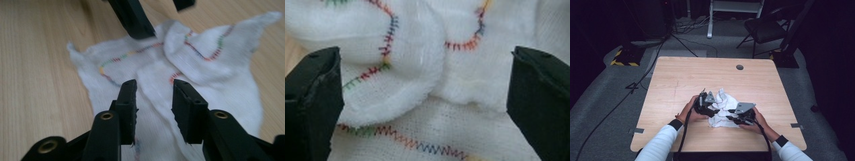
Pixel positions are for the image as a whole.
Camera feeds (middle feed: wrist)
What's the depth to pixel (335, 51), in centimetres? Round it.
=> Maybe 10 centimetres.
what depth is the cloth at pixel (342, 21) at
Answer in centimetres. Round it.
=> That's 13 centimetres.
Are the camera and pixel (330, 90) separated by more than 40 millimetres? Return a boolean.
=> true
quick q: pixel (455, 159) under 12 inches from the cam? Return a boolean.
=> true
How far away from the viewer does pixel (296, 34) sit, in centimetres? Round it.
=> Close to 13 centimetres.
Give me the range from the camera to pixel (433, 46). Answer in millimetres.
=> I'd say 146 millimetres.
